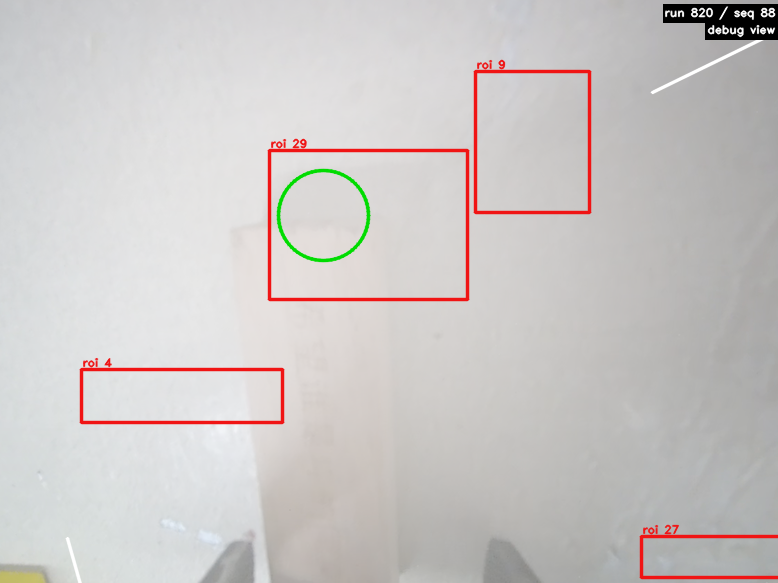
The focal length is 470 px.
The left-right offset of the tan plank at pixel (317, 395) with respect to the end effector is 8 millimetres to the left.
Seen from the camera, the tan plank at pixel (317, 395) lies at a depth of 79 millimetres.
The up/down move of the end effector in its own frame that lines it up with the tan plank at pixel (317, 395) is 40 millimetres up.
